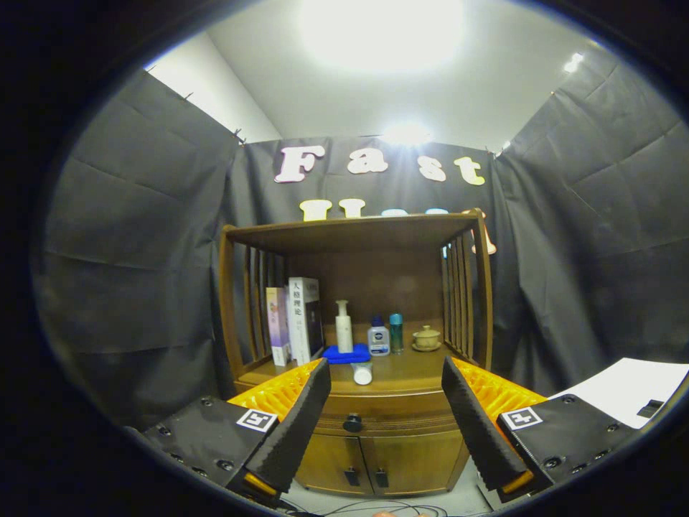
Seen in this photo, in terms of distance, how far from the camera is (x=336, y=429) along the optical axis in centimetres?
37.2

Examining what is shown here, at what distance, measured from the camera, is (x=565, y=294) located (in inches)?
27.08

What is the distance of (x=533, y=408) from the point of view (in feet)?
0.162

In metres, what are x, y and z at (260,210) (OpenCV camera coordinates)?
(-0.499, -0.318, 1.300)

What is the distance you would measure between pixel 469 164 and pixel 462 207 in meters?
0.491

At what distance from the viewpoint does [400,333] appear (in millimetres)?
640

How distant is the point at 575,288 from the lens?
646 millimetres

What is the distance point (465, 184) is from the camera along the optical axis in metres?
1.387

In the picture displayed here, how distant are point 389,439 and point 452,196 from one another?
149.4cm

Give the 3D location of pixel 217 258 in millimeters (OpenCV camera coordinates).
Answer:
(-649, -9, 1065)

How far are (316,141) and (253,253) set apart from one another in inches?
50.17

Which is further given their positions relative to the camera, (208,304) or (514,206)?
(514,206)

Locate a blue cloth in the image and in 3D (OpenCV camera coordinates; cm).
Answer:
[354,356], at (1.9, 30.5, 59.2)

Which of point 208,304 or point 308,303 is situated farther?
point 208,304

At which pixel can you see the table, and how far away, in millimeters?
(413,363), 540 millimeters

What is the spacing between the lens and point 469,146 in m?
1.615

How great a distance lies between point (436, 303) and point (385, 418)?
48.0cm

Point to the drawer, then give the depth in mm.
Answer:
[384, 411], 361 mm

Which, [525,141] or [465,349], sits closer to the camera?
[465,349]

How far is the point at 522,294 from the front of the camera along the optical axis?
92.0 cm
